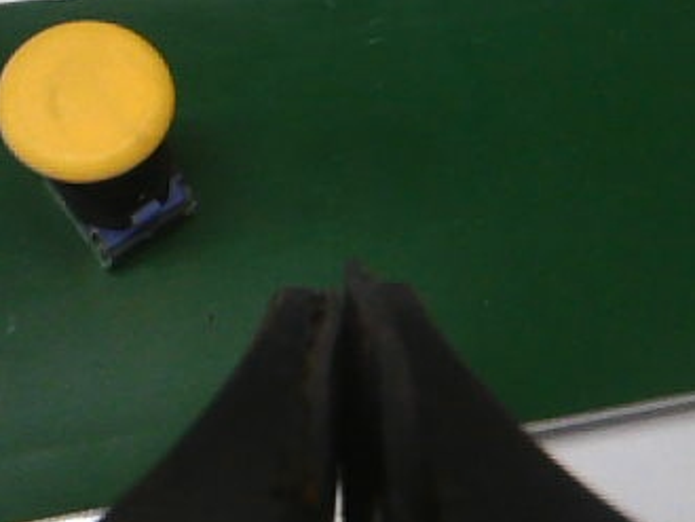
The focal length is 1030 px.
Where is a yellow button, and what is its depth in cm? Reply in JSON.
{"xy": [85, 96], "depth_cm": 21.8}
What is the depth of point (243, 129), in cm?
30.4
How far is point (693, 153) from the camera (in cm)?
31.4
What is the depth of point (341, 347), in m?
0.11
